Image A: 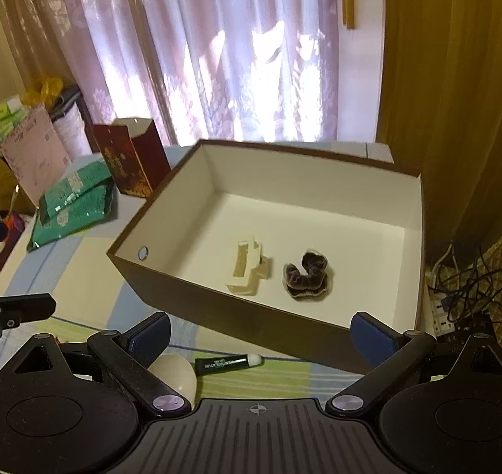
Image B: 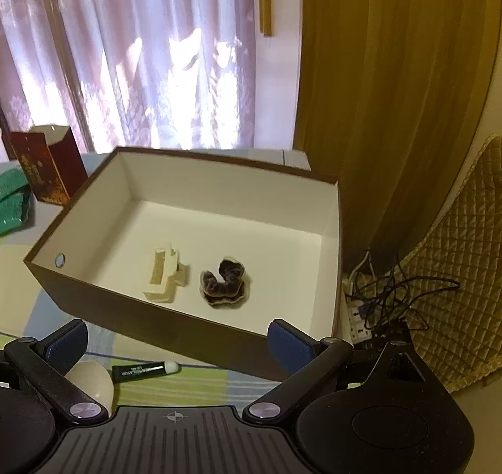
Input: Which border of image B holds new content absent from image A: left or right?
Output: Right.
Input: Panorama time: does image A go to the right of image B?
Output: No.
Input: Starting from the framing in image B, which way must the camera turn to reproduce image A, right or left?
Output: Left.
